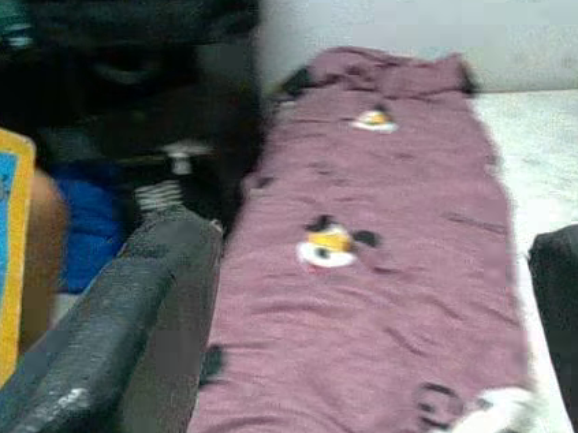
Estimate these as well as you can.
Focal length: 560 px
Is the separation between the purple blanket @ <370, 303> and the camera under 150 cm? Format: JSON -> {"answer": true}
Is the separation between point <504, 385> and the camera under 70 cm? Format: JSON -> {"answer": true}
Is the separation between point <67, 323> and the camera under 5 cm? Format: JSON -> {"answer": false}
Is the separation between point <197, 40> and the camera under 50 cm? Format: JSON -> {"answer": false}
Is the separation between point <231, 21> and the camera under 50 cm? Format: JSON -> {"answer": false}
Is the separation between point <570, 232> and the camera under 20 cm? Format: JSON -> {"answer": true}
